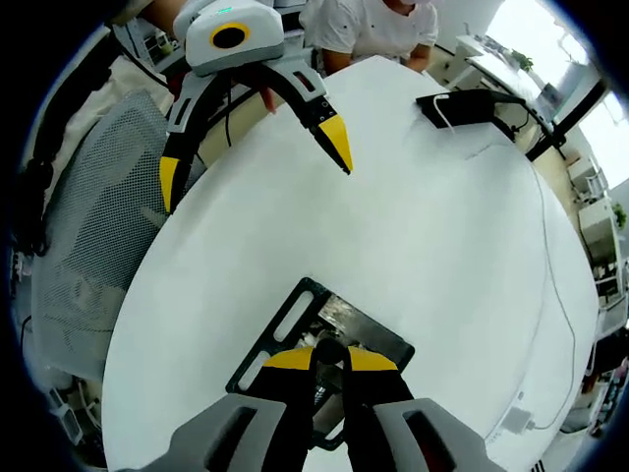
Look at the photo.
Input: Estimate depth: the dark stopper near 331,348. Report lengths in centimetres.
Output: 12.0
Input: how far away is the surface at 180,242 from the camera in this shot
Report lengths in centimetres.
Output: 19.8
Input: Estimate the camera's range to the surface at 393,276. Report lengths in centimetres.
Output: 20.1
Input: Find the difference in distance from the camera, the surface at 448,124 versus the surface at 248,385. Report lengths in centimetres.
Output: 4.3
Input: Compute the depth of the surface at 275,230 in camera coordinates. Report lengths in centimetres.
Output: 20.6
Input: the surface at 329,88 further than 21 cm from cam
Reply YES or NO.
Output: YES.
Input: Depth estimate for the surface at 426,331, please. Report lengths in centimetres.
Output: 18.9
